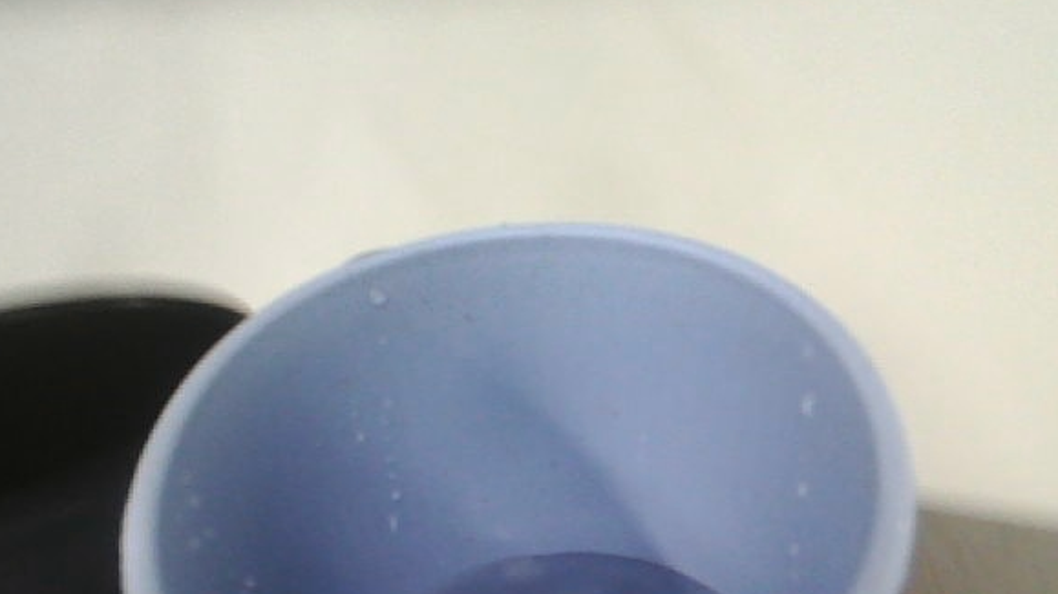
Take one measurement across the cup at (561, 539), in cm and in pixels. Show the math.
Real size ≈ 7.4 cm
Endpoints: (123, 539), (910, 539)
Size in the image = 910 - 123 = 787 px
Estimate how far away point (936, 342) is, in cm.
41.9
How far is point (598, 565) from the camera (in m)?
0.147
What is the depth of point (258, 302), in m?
0.579
